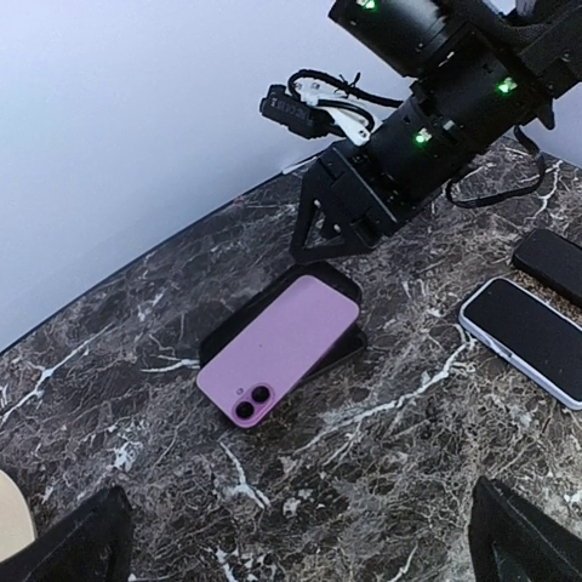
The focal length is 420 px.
Question: How far would my fingertips travel in a straight line to get to the purple phone at (292,334)?
1) 25.9 cm
2) 49.2 cm
Answer: 1

Question: How far laterally do the gripper fingers have to travel to be aligned with the black phone case at (559,263)?
1) right: 28.4 cm
2) left: 28.4 cm
Answer: 1

Question: Tell me the gap between the fingertips and the white-edged phone at (508,318).
1) 32.9 cm
2) 18.8 cm
3) 10.7 cm
4) 6.1 cm
Answer: 1

Question: Say the depth of the black phone case at (559,263).
1) 19.0 cm
2) 38.6 cm
Answer: 2

